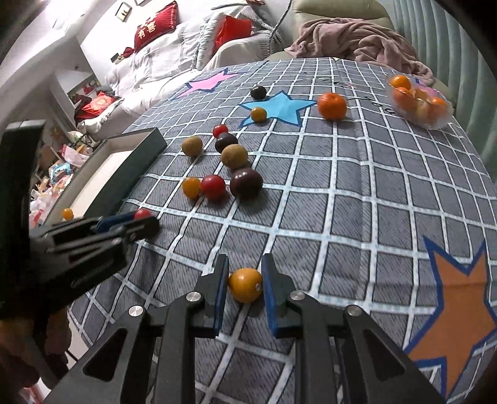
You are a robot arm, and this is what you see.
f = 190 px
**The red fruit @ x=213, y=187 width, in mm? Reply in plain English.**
From the image, the width of the red fruit @ x=213, y=187 is estimated at 23 millimetres.

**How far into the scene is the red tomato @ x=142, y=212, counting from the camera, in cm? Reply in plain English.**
The red tomato @ x=142, y=212 lies at roughly 17.1 centimetres from the camera.

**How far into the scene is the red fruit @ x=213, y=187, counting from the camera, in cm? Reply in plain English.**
The estimated depth of the red fruit @ x=213, y=187 from the camera is 16.5 centimetres.

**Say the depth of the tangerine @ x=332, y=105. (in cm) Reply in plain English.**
The camera is separated from the tangerine @ x=332, y=105 by 18.7 centimetres.

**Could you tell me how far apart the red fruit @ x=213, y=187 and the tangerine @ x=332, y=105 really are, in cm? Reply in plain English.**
The distance of the red fruit @ x=213, y=187 from the tangerine @ x=332, y=105 is about 17.3 centimetres.

